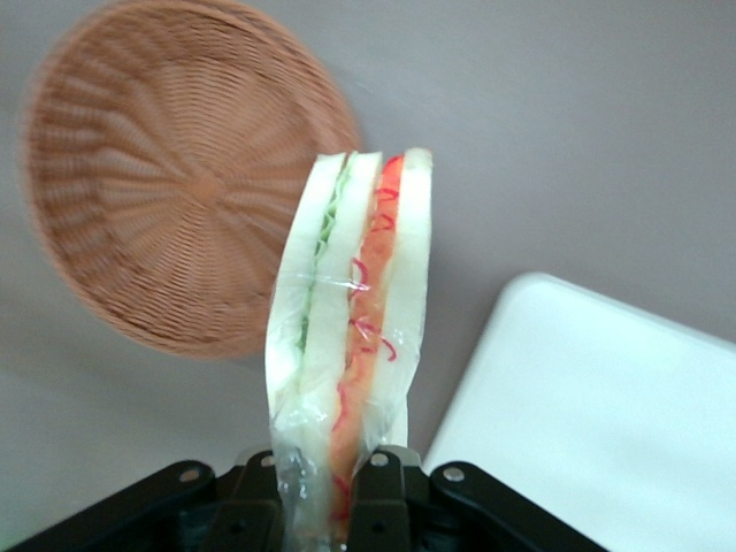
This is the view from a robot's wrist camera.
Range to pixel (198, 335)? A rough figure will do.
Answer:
It's roughly 0.40m from the lens.
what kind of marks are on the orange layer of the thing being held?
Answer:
thin reddish-pink squiggles
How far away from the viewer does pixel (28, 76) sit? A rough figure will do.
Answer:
Close to 0.40m.
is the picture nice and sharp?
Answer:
no, it looks a bit soft and blurry overall.
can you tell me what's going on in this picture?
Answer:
a black gripper is holding a plastic-wrapped sandwich above a grey surface, with a round woven basket and a white board or tray nearby.
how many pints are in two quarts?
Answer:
four pints
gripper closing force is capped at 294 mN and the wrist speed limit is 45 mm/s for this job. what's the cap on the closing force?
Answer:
294 mN
